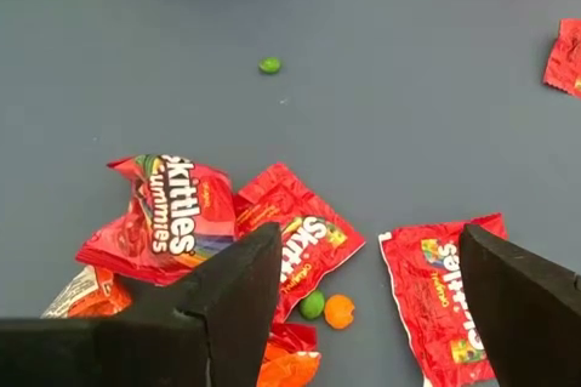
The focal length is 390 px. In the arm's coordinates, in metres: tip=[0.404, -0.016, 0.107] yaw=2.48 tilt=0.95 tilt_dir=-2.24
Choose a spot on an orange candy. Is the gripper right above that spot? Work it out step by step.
Orange candy: pixel (339, 308)
Spot straight below the gripper: (353, 326)
Offset right in the image ≈ -0.008 m
Offset up in the image ≈ 0.007 m
Image right, in the arm's axes = (cos(yaw), sin(yaw)) = (cos(2.48), sin(2.48)) = (-0.789, 0.614)
Image up, in the arm's axes = (-sin(yaw), cos(yaw)) = (-0.614, -0.789)
Move = offset right · image right + offset up · image up = -0.008 · (-0.789, 0.614) + 0.007 · (-0.614, -0.789) = (0.002, -0.010) m
Target = tip + move = (0.404, -0.016) + (0.002, -0.010) = (0.406, -0.026) m
Length of the move = √(0.002² + (-0.010)²) = 0.010 m
Lined up (within 0.02 m)? 0.010 < 0.02, so yes
